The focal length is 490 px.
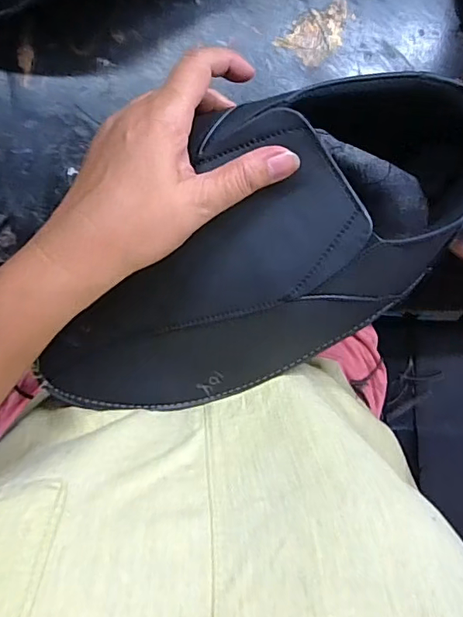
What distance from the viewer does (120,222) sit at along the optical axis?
240 millimetres

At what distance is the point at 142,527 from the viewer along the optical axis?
0.232m

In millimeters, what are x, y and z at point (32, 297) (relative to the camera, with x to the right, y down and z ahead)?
(-92, -8, 243)

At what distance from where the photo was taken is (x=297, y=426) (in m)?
0.292

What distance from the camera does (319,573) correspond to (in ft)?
0.709

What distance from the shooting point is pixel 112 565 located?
0.214m

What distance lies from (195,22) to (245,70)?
0.098 metres

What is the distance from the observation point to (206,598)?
8.32 inches

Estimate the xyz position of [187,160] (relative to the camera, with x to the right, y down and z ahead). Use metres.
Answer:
(-0.023, -0.082, 0.259)

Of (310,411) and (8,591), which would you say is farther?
(310,411)

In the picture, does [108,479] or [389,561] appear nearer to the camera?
[389,561]

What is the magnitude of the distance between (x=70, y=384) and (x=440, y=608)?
0.232 metres

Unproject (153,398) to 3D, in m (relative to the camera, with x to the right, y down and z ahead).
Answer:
(-0.047, 0.054, 0.333)

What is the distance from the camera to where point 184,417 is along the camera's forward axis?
1.041 ft

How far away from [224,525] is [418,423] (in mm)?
446

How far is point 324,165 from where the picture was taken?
262 mm

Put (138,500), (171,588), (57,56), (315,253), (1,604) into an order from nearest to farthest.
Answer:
(1,604) < (171,588) < (138,500) < (315,253) < (57,56)

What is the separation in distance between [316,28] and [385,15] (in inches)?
2.23

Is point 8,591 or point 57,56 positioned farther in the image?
point 57,56

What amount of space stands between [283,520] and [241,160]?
0.570ft

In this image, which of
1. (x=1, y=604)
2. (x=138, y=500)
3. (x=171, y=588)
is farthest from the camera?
(x=138, y=500)

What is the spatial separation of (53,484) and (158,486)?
0.047m

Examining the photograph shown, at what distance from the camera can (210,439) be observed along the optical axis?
0.296 meters
